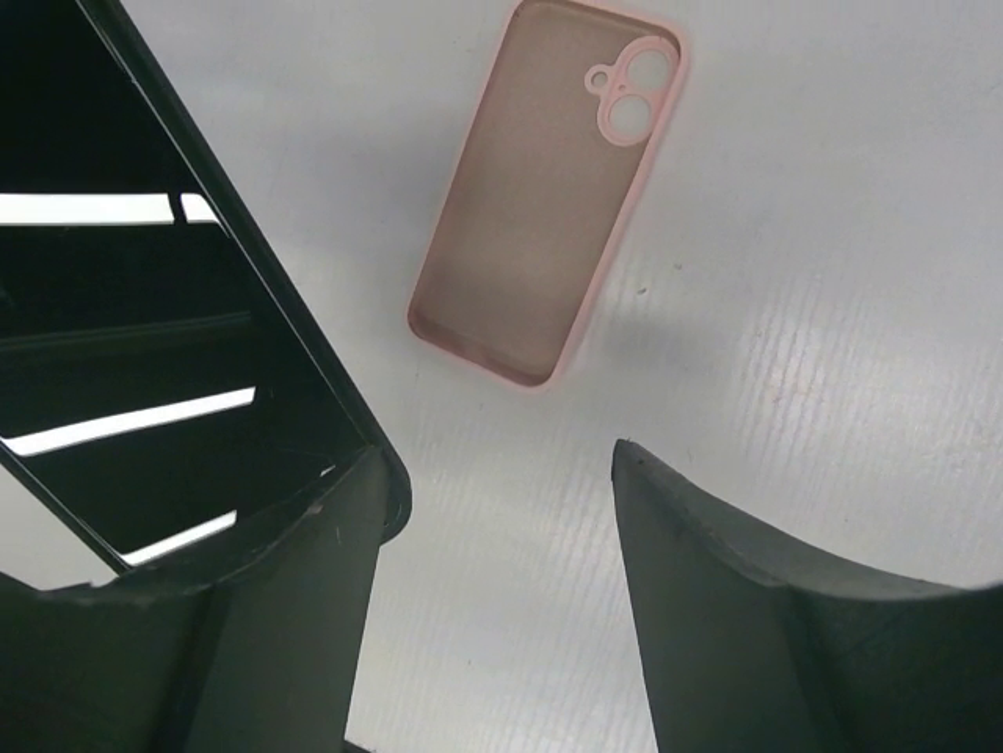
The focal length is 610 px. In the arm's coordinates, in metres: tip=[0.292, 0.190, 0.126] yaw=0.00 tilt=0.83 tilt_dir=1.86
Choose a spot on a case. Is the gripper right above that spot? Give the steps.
Case: at (549, 204)
Spot straight below the gripper: (580, 401)
Gap right in the image: about -0.013 m
Gap up in the image: about 0.081 m
Image right, in the arm's axes = (cos(yaw), sin(yaw)) = (cos(0.00), sin(0.00)) = (1.000, 0.000)
Image up, in the arm's axes = (-sin(yaw), cos(yaw)) = (0.000, 1.000)
Move = gap right * image right + gap up * image up = -0.013 * (1.000, 0.000) + 0.081 * (0.000, 1.000) = (-0.013, 0.081) m
Target = tip + move = (0.292, 0.190) + (-0.013, 0.081) = (0.279, 0.271) m
Distance to move = sqrt((-0.013)^2 + 0.081^2) = 0.082 m
Lined up (within 0.02 m)? 0.082 >= 0.02, so no
